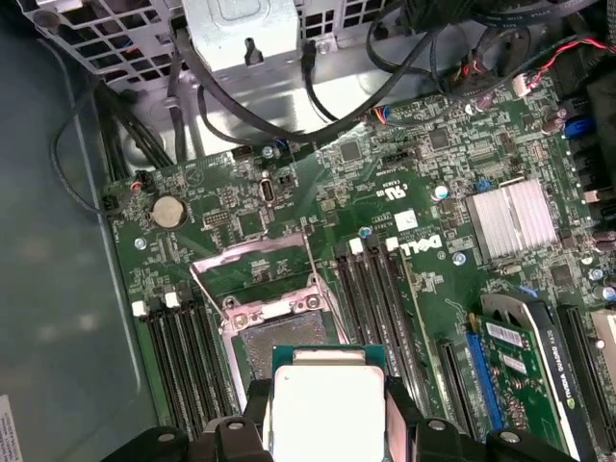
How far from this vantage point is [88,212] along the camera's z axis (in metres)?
0.228

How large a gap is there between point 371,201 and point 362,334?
0.276ft

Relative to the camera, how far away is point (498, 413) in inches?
8.91

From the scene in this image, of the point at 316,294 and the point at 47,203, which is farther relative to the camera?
the point at 316,294

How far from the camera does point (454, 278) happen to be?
24.3cm

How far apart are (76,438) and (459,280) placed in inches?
8.76

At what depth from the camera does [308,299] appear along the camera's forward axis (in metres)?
0.236

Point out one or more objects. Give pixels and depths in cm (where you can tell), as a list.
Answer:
- green motherboard [423, 220]: 24.5 cm
- open socket [279, 340]

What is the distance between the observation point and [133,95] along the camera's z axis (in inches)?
10.42

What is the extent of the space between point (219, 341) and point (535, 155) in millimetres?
236

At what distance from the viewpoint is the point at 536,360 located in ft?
0.565

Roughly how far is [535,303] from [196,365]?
19.2cm

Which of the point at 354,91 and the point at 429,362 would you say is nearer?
the point at 429,362

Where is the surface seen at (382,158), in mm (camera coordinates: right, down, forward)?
(49, -49, 245)

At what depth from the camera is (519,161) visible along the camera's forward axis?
24.7cm

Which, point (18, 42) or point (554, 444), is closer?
point (554, 444)

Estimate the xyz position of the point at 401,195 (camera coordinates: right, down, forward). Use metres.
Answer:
(0.062, -0.025, 0.246)

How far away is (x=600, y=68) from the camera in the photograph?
23.0cm
